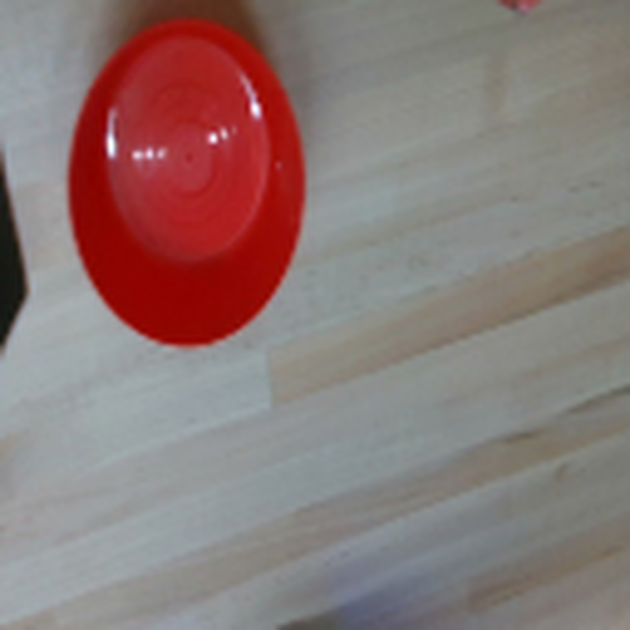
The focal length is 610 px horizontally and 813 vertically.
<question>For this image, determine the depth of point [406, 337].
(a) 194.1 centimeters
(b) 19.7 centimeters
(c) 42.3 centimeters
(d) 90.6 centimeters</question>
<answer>(c)</answer>
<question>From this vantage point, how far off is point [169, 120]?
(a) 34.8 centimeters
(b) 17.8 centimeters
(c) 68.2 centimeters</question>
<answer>(a)</answer>
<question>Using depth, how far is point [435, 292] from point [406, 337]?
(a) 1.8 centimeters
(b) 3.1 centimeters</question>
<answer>(b)</answer>
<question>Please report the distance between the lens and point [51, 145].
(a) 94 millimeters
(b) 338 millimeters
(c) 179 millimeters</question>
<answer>(b)</answer>
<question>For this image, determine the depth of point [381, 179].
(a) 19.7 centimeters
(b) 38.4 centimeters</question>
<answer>(b)</answer>
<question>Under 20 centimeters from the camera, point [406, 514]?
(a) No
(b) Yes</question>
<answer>(a)</answer>
